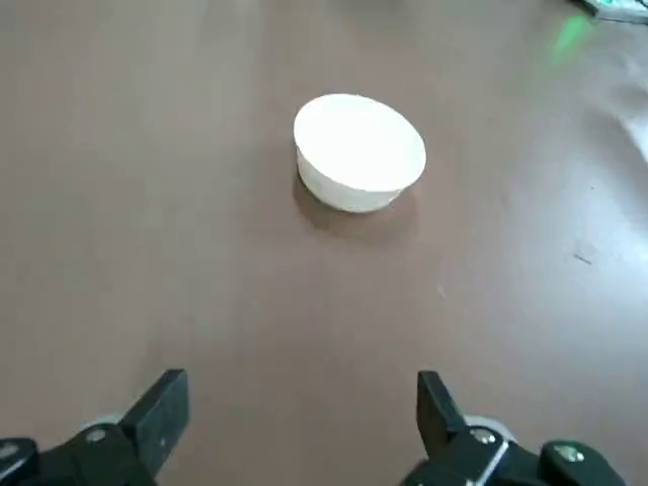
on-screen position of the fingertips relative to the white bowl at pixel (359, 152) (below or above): below
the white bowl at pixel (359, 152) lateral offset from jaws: 0.036 meters to the right
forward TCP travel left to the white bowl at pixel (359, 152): 0.221 meters
